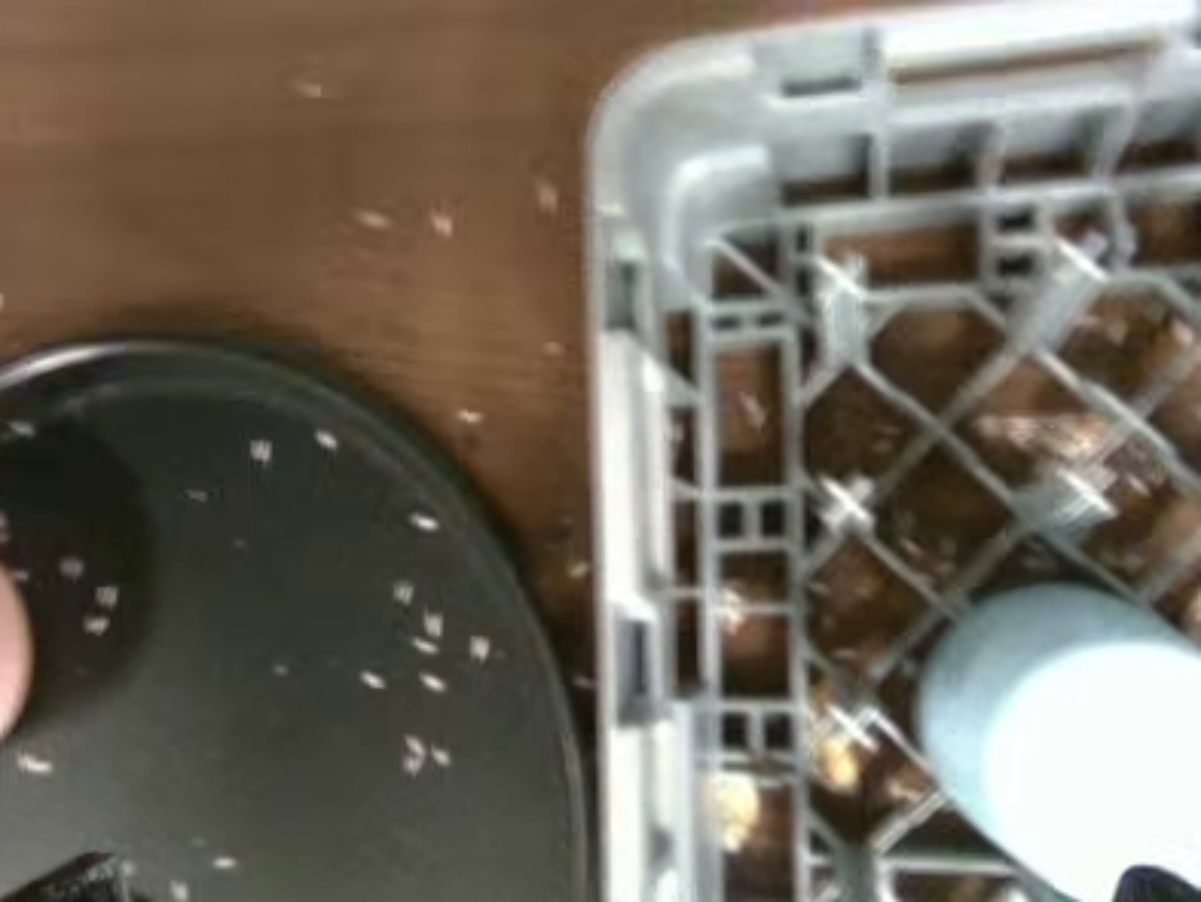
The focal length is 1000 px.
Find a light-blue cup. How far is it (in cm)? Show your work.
Location: (1104, 744)
Endpoints: (1019, 864), (1187, 639)
Span in the image = √((1187 − 1019)² + (864 − 639)²) = 281 px
Actual span ≈ 5.8 cm
Depth = focal length × actual span ÷ span in the image = 1000 × 5.8 ÷ 281 = 20.6 cm
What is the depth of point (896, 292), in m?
0.31
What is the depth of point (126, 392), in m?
0.39
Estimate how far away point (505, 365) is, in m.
0.35
